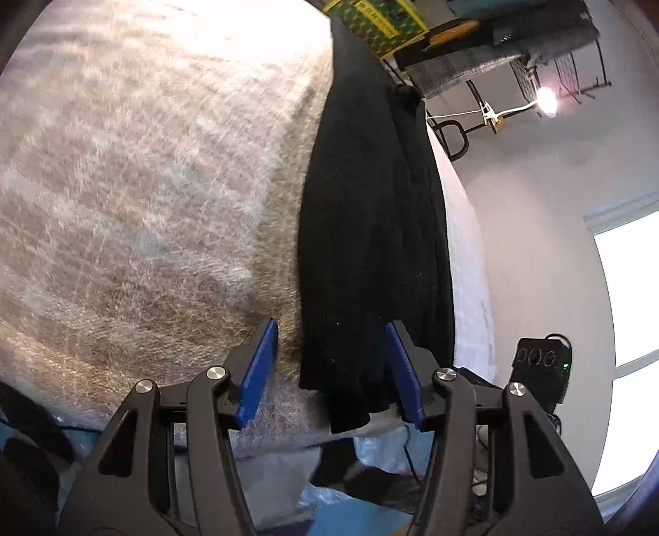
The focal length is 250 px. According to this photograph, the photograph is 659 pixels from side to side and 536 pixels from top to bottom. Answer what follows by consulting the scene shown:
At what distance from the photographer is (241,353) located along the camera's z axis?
0.309 feet

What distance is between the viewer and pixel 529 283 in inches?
38.44

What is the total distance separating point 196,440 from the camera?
50 millimetres

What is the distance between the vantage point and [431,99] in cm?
124.5

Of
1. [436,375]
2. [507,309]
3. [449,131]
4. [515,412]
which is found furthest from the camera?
[449,131]

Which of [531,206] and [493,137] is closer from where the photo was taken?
[531,206]

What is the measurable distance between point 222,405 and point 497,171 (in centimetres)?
178.9

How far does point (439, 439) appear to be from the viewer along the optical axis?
53 millimetres

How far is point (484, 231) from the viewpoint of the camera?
1.252 m

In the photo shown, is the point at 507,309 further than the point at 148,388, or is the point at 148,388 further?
the point at 507,309

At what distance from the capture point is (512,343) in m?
0.948

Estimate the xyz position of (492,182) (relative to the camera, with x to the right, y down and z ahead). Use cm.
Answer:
(106.2, -53.0, 128.8)

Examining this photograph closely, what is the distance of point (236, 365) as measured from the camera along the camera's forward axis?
0.086 metres

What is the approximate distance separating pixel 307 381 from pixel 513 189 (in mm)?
1625

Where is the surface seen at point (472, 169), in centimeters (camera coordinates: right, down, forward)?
(99.8, -65.6, 142.5)

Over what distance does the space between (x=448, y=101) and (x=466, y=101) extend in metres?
0.123

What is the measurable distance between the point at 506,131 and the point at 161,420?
2084 millimetres
